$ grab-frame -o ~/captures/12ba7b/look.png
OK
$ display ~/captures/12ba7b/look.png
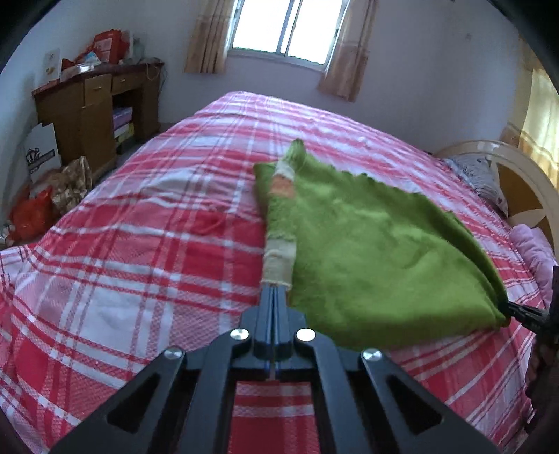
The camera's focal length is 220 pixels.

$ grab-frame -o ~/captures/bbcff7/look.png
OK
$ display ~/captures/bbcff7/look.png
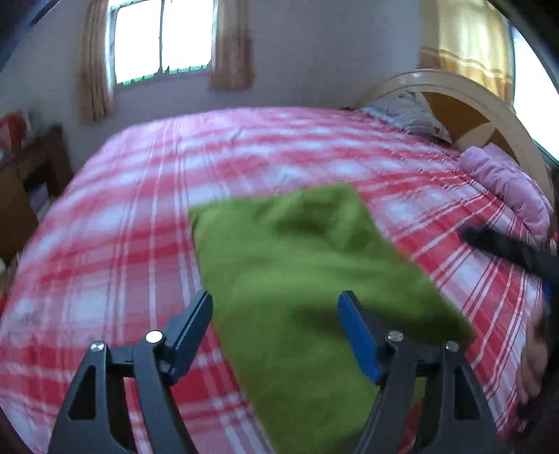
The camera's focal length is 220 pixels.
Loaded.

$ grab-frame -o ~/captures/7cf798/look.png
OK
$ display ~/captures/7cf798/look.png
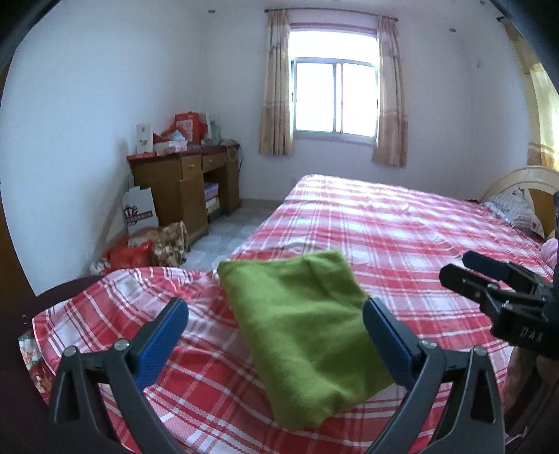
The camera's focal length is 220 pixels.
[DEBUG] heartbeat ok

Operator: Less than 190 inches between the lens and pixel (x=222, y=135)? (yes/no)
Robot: yes
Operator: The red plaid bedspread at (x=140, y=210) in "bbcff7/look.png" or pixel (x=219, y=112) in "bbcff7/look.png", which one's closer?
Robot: red plaid bedspread at (x=140, y=210) in "bbcff7/look.png"
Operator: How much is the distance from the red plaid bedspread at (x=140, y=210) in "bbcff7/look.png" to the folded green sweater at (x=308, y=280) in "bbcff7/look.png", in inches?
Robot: 11.4
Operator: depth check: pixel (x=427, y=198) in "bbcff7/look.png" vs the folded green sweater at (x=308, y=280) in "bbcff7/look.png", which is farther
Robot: pixel (x=427, y=198) in "bbcff7/look.png"
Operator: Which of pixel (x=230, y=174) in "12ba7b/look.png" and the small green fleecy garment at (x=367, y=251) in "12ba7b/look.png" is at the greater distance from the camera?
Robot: pixel (x=230, y=174) in "12ba7b/look.png"
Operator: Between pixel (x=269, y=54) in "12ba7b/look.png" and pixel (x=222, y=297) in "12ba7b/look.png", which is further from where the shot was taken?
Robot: pixel (x=269, y=54) in "12ba7b/look.png"
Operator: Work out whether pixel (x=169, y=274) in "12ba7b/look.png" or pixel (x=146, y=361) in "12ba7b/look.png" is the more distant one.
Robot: pixel (x=169, y=274) in "12ba7b/look.png"
